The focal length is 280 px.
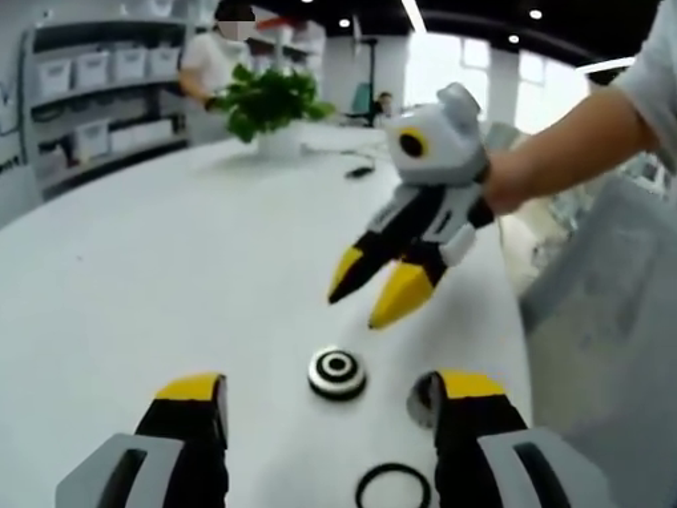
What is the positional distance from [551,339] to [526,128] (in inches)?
212.84

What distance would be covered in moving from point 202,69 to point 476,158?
1.57 meters

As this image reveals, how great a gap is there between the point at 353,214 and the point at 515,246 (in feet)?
6.86

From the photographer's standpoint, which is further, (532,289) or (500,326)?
(532,289)

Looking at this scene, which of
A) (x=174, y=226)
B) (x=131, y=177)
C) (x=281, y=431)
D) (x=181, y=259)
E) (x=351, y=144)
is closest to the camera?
(x=281, y=431)

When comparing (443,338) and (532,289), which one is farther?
(532,289)

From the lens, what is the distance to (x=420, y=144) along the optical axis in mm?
205

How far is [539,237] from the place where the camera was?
7.106 feet

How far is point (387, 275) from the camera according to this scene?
0.32m

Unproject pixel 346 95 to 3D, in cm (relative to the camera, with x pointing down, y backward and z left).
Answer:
(-288.3, -457.5, -17.2)

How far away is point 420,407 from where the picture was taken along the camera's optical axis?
0.17m

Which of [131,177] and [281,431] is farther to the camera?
[131,177]

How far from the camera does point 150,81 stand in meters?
1.49

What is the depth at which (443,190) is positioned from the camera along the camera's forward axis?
22.6 centimetres

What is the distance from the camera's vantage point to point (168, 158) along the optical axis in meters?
0.93

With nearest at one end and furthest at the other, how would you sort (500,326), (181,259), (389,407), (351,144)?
1. (389,407)
2. (500,326)
3. (181,259)
4. (351,144)

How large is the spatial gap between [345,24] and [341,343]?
5700 millimetres

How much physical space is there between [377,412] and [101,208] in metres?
0.69

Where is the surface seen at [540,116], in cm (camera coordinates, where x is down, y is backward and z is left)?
(-243.0, -370.5, -370.1)

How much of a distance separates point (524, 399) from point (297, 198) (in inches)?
19.00

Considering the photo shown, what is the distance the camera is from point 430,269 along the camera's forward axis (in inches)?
7.47

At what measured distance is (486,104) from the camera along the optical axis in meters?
4.04

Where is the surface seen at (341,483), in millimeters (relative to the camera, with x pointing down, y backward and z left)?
(139, -130, -4)
